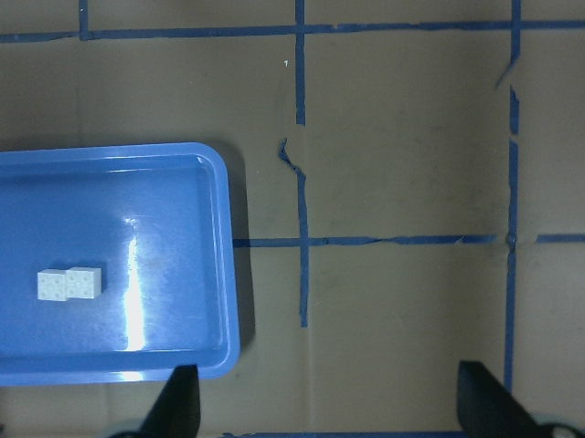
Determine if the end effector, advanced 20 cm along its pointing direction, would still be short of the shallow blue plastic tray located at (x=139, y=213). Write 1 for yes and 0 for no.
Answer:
1
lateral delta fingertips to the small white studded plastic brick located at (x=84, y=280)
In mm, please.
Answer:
left by 251 mm
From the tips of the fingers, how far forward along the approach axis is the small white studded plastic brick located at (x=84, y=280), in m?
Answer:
0.318 m
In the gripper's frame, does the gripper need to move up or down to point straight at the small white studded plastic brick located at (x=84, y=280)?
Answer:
down
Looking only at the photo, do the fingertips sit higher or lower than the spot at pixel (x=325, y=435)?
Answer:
higher
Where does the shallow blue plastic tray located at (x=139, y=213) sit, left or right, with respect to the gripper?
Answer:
left
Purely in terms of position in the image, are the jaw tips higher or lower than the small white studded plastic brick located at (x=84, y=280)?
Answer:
lower
